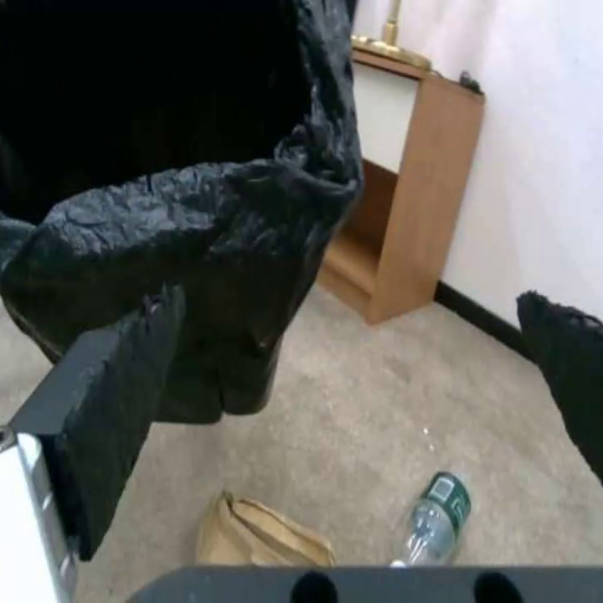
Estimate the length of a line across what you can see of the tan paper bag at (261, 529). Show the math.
True span ≈ 12.7 cm
Edge pixels: (199, 527), (315, 532)
Apparent span = sqrt((315 - 199)^2 + (532 - 527)^2) = 116 px
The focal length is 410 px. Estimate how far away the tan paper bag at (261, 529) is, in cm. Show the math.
Depth = focal length * true span / apparent span = 410 * 12.7 / 116 = 44.9 cm
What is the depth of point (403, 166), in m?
0.882
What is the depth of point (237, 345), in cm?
22.5
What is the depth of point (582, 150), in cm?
92.7
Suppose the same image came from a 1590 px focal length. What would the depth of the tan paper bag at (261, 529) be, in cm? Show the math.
Depth = focal length * true span / apparent span = 1590 * 12.7 / 116 = 174.1 cm
